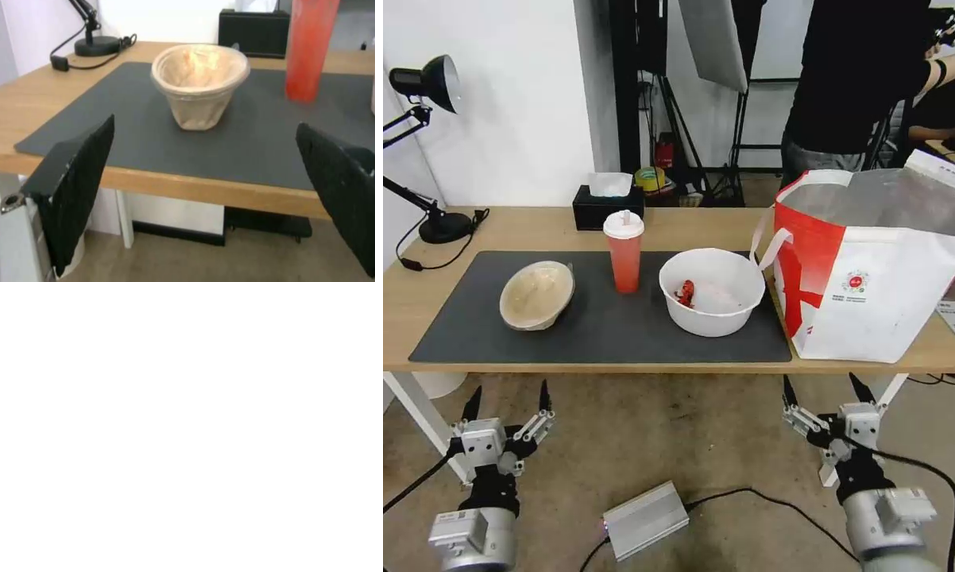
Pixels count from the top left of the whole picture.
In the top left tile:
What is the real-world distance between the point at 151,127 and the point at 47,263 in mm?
307

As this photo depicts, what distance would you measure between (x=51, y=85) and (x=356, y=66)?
75.9cm

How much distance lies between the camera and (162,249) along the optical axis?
123.1 cm

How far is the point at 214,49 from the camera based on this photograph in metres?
0.46

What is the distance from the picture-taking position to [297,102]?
1.448ft

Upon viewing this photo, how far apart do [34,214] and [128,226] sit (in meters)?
1.21

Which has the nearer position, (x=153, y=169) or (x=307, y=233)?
(x=153, y=169)

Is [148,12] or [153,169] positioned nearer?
[153,169]

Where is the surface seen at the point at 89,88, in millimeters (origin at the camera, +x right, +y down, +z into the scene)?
(-213, -85, 508)

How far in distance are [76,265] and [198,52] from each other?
103.6cm

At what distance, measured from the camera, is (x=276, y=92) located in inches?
18.96

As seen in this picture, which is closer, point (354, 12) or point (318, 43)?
point (318, 43)

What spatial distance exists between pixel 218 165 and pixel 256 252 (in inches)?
41.34

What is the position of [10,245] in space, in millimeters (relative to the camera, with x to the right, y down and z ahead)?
(-49, 22, 65)

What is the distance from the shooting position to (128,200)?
1.29 m

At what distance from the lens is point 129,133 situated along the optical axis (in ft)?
1.20

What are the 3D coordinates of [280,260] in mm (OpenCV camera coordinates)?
(458, 444, 1184)

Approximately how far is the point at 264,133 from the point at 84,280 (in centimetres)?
105.1

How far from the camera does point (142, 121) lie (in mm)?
392

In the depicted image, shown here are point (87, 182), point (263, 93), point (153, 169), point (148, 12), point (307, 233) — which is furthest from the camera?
point (307, 233)

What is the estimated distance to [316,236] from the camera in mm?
1293

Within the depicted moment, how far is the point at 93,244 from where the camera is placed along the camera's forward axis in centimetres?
123.7

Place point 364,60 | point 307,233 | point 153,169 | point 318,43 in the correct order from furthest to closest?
point 307,233
point 364,60
point 318,43
point 153,169
